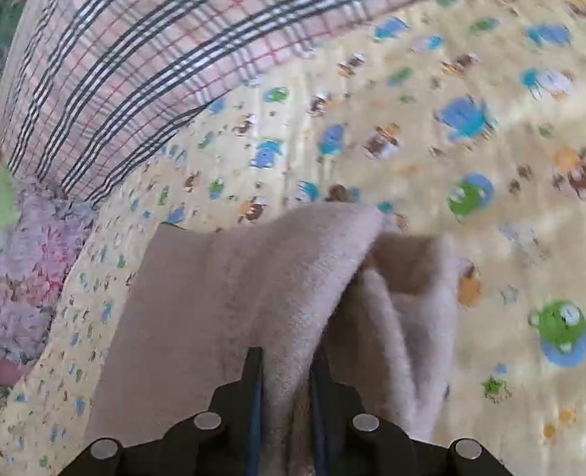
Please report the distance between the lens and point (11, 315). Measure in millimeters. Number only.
546
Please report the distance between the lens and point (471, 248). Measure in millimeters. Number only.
146
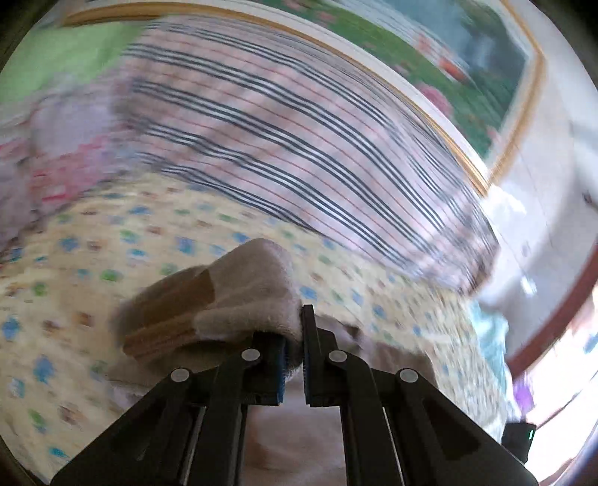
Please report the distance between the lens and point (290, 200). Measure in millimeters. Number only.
525
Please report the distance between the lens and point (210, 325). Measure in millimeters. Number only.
105
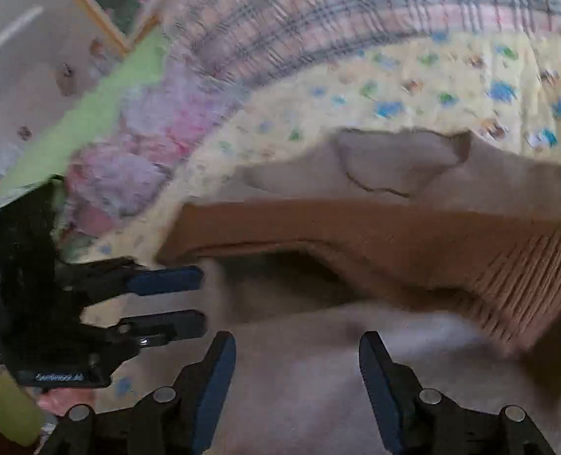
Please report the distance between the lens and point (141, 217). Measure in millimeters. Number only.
599
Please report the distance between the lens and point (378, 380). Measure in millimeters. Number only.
85
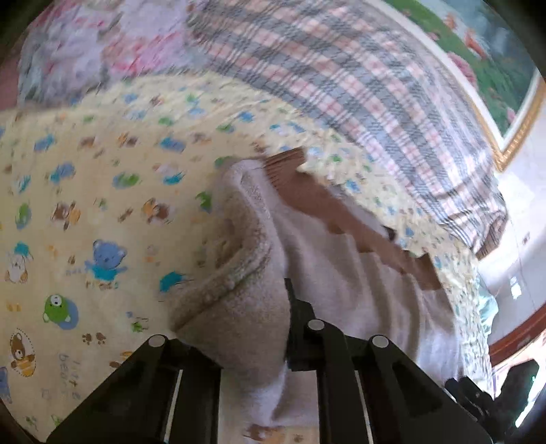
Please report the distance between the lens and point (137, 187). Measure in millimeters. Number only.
169
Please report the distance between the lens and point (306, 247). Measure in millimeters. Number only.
209
